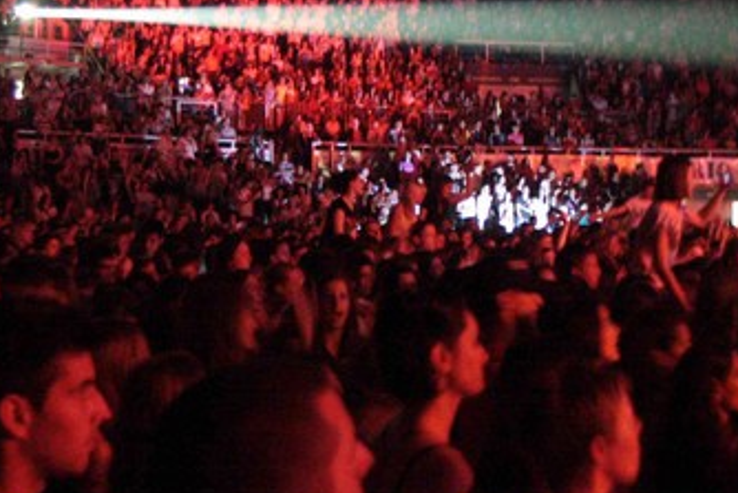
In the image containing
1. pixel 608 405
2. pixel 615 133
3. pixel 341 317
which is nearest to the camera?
pixel 608 405

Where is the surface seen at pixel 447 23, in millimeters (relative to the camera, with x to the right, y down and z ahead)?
(1650, -4700, 32308)

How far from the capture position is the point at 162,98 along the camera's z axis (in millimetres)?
26224

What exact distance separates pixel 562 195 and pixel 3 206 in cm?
982

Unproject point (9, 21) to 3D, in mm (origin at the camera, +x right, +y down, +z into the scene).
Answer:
(-6289, -3957, 27200)

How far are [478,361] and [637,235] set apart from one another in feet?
15.3

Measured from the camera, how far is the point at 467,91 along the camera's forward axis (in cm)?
3040

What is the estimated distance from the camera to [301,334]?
19.7 ft

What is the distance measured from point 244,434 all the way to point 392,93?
27413mm

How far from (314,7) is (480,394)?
27.6 metres

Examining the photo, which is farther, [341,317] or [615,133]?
[615,133]

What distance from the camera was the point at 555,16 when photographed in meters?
32.8

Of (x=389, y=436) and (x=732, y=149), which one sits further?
(x=732, y=149)

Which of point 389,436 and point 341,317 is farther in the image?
point 341,317

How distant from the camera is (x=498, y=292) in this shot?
18.3ft

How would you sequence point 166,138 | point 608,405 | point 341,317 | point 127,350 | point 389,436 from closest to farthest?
point 608,405 → point 389,436 → point 127,350 → point 341,317 → point 166,138

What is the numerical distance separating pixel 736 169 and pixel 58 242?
17.9 m

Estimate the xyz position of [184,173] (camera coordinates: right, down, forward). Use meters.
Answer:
(-2.72, -1.09, 22.99)

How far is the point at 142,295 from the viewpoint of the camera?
710 centimetres

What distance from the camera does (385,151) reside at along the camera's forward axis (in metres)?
25.8

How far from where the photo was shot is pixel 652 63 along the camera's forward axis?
31.4 m

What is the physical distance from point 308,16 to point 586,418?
2913cm

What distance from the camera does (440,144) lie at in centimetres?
2681
